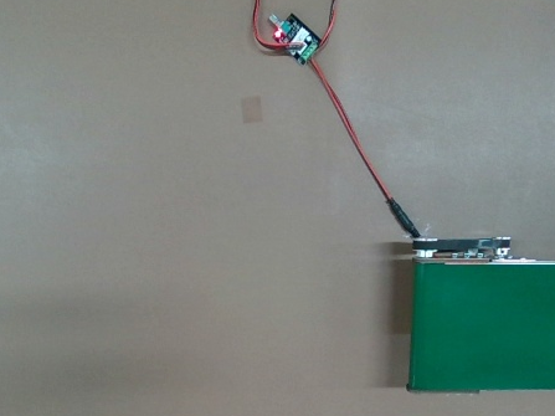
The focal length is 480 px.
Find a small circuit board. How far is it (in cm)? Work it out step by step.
Location: (291, 31)
Edge pixels: (275, 16), (312, 54)
Apparent span = √((312 - 275)² + (54 - 16)²) = 53 px
Actual span ≈ 6.3 cm
Depth = focal length · actual span / apparent span = 480 · 6.3 / 53 = 57.1 cm
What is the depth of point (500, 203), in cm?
59.4
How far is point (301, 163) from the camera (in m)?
0.59
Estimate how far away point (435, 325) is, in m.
0.55
